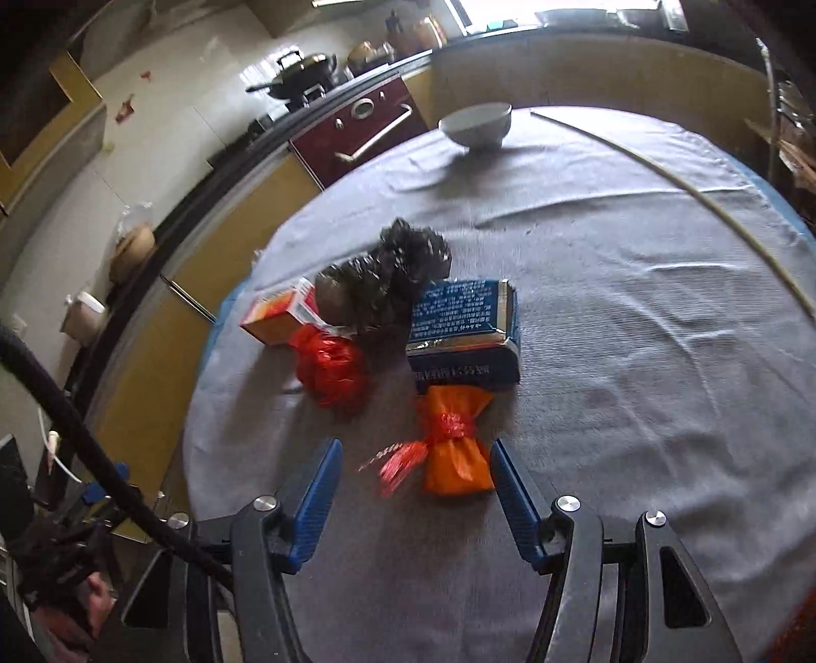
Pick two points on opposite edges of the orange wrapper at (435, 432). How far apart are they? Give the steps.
True size ≈ 6.3 cm
Edge pixels: (435, 386), (436, 494)
Size in the image = sqrt((436 - 435)^2 + (494 - 386)^2) = 108 px
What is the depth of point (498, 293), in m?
0.180
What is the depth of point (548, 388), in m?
0.183
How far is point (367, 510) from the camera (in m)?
0.190
